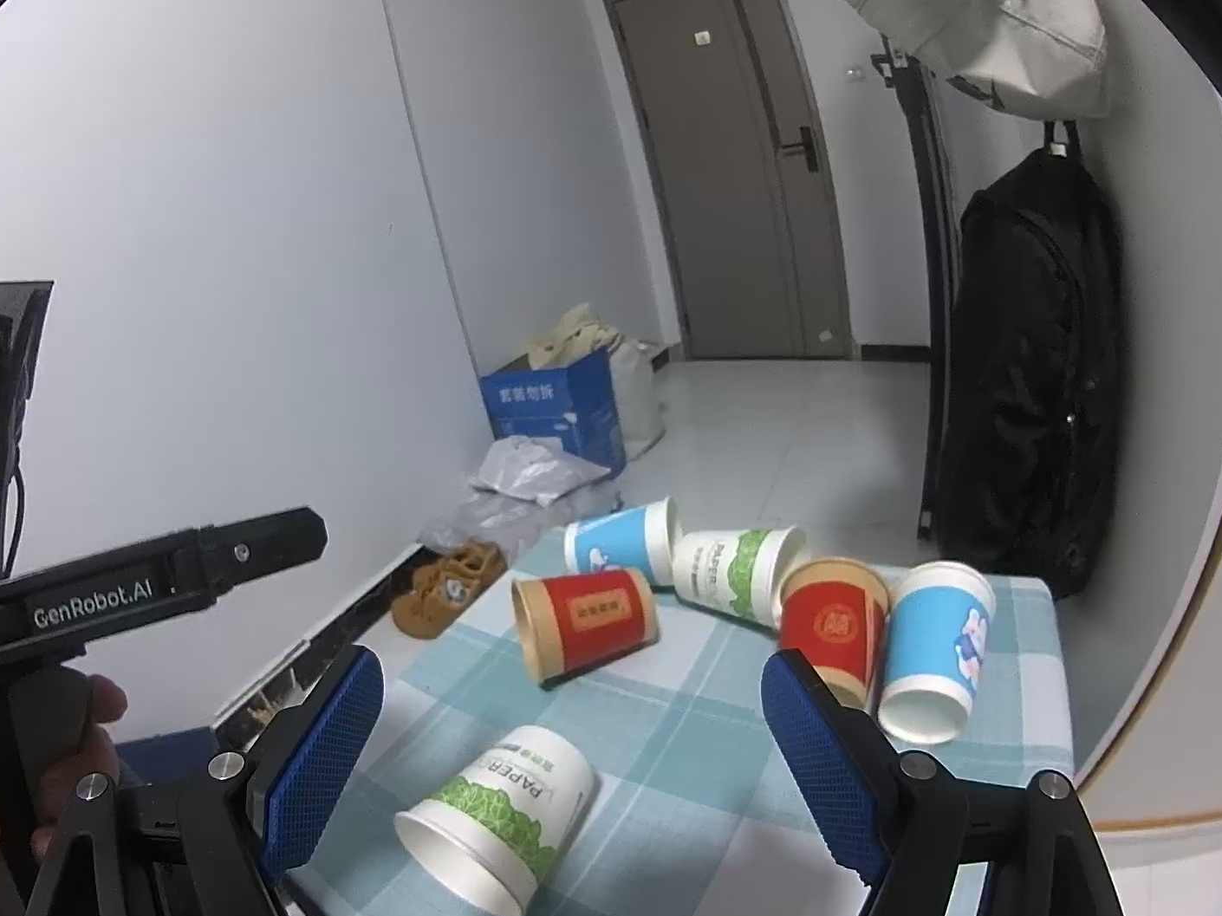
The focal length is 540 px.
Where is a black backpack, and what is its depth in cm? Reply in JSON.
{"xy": [1030, 448], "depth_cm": 31.6}
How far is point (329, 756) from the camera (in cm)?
8.2
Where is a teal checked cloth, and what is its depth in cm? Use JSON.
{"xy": [698, 898], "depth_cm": 18.5}
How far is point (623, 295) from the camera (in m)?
2.156
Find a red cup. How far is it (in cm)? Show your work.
Position in the image: (572, 620)
Endpoints: (579, 575), (594, 664)
Span in pixels = sqrt((594 - 579)^2 + (664 - 575)^2) = 90 px
Real span: about 5.6 cm
Depth = focal length * real span / span in pixels = 540 * 5.6 / 90 = 33.6 cm
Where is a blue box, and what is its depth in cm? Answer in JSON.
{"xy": [568, 406], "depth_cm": 132.3}
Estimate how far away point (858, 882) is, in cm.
16.7
